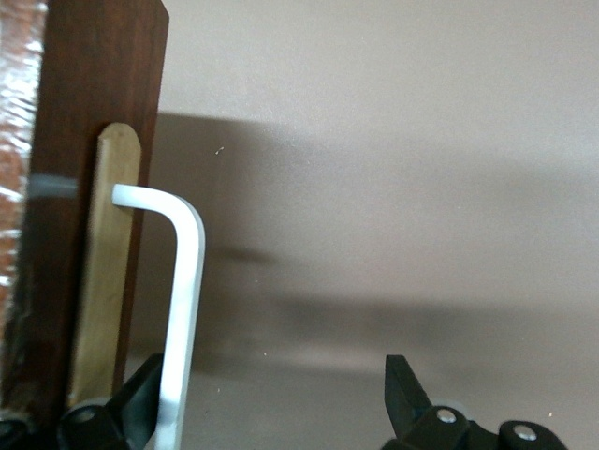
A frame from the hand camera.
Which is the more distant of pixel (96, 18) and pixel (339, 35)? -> It would be pixel (339, 35).
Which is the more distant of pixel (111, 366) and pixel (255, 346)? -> It would be pixel (255, 346).
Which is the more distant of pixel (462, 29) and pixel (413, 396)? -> It would be pixel (462, 29).
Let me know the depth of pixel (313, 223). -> About 261 mm.
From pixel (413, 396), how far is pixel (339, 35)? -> Just about 238 mm.
